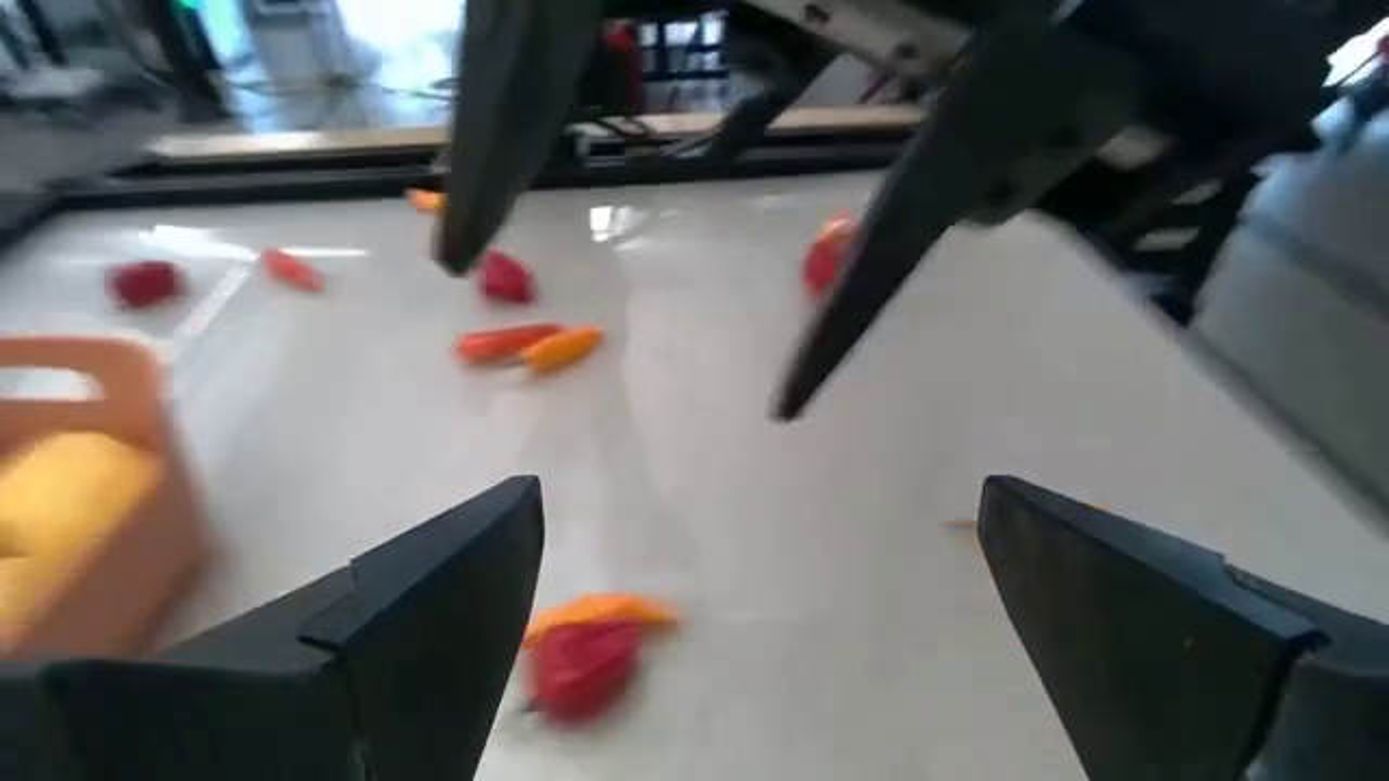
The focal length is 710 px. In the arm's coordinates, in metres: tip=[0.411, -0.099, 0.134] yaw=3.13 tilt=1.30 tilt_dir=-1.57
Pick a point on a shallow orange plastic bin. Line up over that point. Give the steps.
Shallow orange plastic bin: at (94, 617)
Where the gripper would land: below the image
Offset right in the image ≈ -0.201 m
Offset up in the image ≈ 0.058 m
Image right, in the arm's axes = (cos(yaw), sin(yaw)) = (cos(3.13), sin(3.13)) = (-1.000, 0.012)
Image up, in the arm's axes = (-sin(yaw), cos(yaw)) = (-0.012, -1.000)
Move = offset right * image right + offset up * image up = -0.201 * (-1.000, 0.012) + 0.058 * (-0.012, -1.000) = (0.200, -0.060) m
Target = tip + move = (0.411, -0.099) + (0.200, -0.060) = (0.611, -0.159) m
Distance to move = sqrt(0.200^2 + (-0.060)^2) = 0.209 m
Lined up before the move (within 0.02 m)? 0.209 >= 0.02, so no
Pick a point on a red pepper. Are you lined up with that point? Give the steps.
Red pepper: at (580, 651)
Where the gripper would land: below the image
Offset right in the image ≈ -0.050 m
Offset up in the image ≈ 0.054 m
Image right, in the arm's axes = (cos(yaw), sin(yaw)) = (cos(3.13), sin(3.13)) = (-1.000, 0.012)
Image up, in the arm's axes = (-sin(yaw), cos(yaw)) = (-0.012, -1.000)
Move = offset right * image right + offset up * image up = -0.050 * (-1.000, 0.012) + 0.054 * (-0.012, -1.000) = (0.049, -0.055) m
Target = tip + move = (0.411, -0.099) + (0.049, -0.055) = (0.460, -0.154) m
Distance to move = sqrt(0.049^2 + (-0.055)^2) = 0.074 m
Lined up (within 0.02 m)? 0.074 >= 0.02, so no
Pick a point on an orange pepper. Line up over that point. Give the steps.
Orange pepper: at (595, 608)
Where the gripper would land: below the image
Offset right in the image ≈ -0.048 m
Offset up in the image ≈ 0.075 m
Image right, in the arm's axes = (cos(yaw), sin(yaw)) = (cos(3.13), sin(3.13)) = (-1.000, 0.012)
Image up, in the arm's axes = (-sin(yaw), cos(yaw)) = (-0.012, -1.000)
Move = offset right * image right + offset up * image up = -0.048 * (-1.000, 0.012) + 0.075 * (-0.012, -1.000) = (0.047, -0.076) m
Target = tip + move = (0.411, -0.099) + (0.047, -0.076) = (0.458, -0.175) m
Distance to move = sqrt(0.047^2 + (-0.076)^2) = 0.089 m
Lined up before the move (within 0.02 m)? 0.089 >= 0.02, so no
